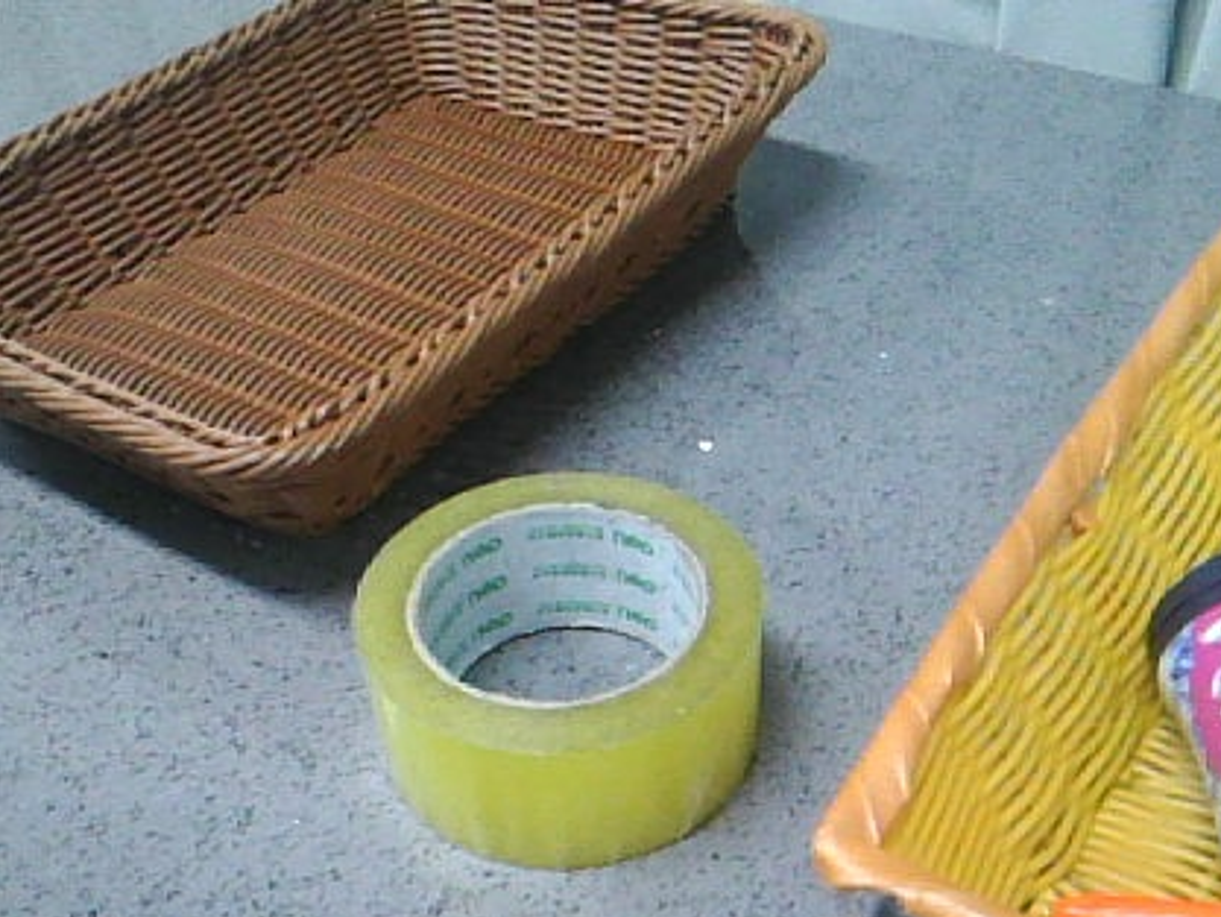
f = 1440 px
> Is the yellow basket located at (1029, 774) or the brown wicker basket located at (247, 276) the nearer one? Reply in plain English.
It looks like the yellow basket is nearer.
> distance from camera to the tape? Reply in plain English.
Approximately 14 in.
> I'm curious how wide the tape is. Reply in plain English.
Best guess: 4 in.
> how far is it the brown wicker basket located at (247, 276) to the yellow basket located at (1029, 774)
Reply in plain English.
I'd say 15 in.
